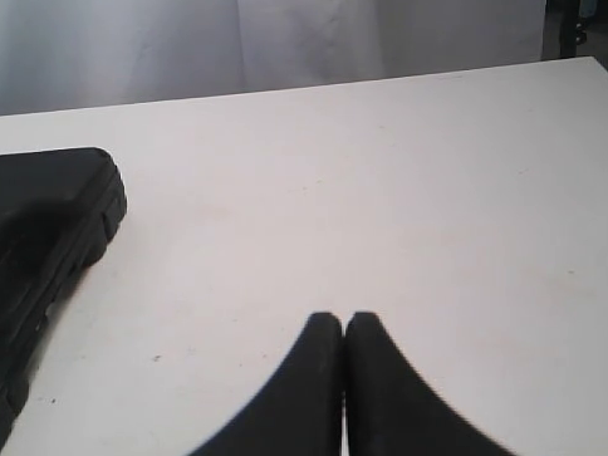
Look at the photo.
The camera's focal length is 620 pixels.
(1) How much distance separates the camera from pixel (194, 294)? (Unit: cm)
Solution: 41.5 cm.
(2) What's the distance from my viewpoint to pixel (153, 132)? (Unit: cm)
Solution: 62.3 cm.
(3) depth check: pixel (201, 284) beyond pixel (454, 449)?
Solution: Yes.
(4) What's the distance from my viewpoint to pixel (357, 294)? (Unit: cm)
Solution: 39.4 cm.
(5) What's the length of the vector from pixel (47, 141) to pixel (153, 132)? (Unit: cm)
Solution: 10.8 cm.
(6) Can you tell how far pixel (230, 194) is from the camera? (Unit: cm)
Solution: 51.1 cm.
